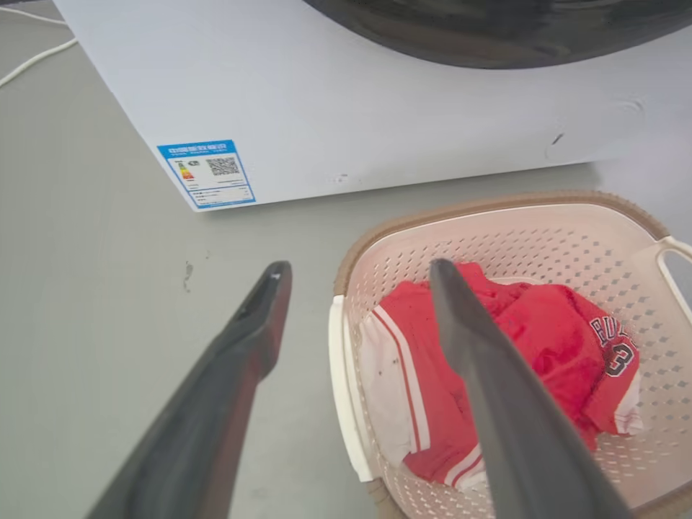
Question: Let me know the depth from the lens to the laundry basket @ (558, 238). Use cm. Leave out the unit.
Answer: 34.1

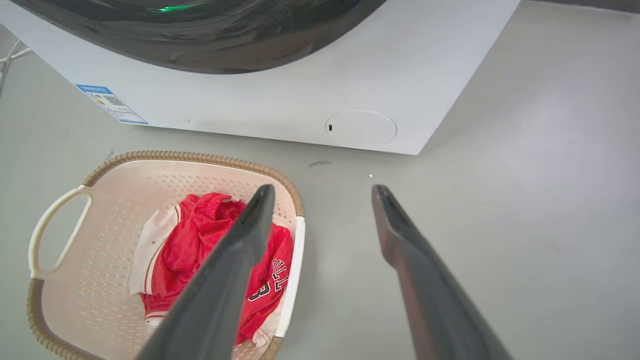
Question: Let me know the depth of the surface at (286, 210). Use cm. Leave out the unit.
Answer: 34.1

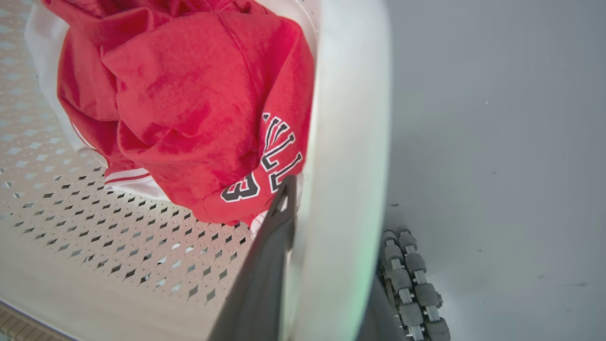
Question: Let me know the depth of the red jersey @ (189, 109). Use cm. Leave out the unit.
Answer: 14.7

